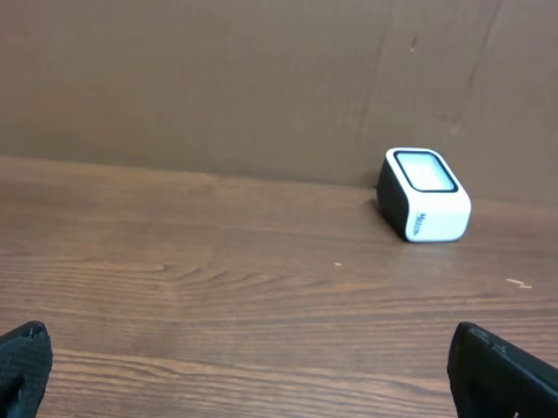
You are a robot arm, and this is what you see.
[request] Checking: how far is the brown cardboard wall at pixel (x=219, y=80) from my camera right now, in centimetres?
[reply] ~58.3 cm.
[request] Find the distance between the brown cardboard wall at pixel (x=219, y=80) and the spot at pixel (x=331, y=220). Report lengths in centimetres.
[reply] ~27.6 cm.
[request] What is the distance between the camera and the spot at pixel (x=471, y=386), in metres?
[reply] ~0.084 m.
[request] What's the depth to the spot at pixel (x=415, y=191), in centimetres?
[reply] ~50.9 cm.
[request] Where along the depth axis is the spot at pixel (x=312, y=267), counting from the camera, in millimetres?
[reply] ~443 mm.
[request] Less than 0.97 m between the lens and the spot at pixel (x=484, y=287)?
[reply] Yes.
